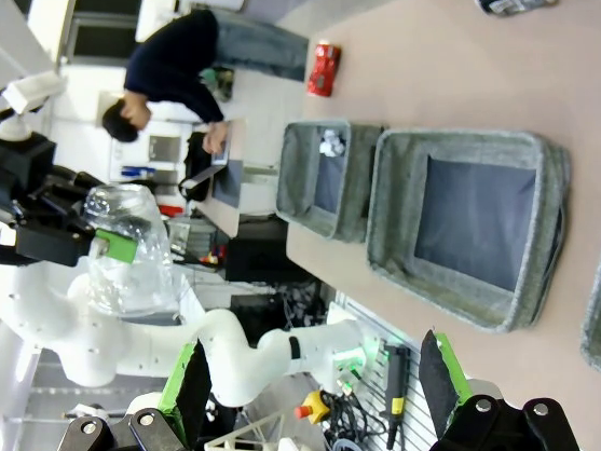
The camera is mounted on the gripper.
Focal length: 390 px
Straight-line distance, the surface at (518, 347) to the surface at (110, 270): 0.472 m.
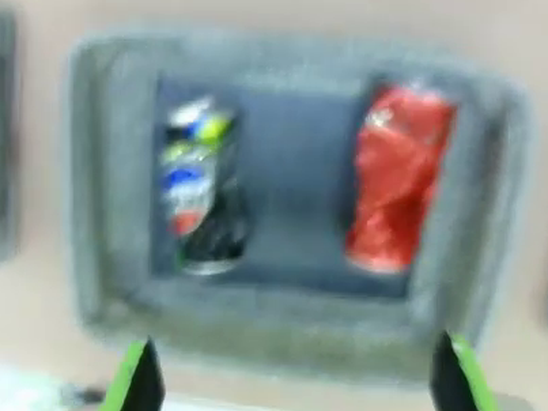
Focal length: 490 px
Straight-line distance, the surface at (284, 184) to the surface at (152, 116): 0.108 m.
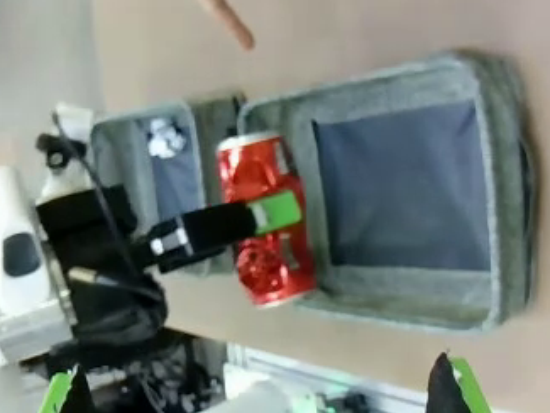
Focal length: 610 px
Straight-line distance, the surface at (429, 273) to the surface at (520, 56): 0.226 m.
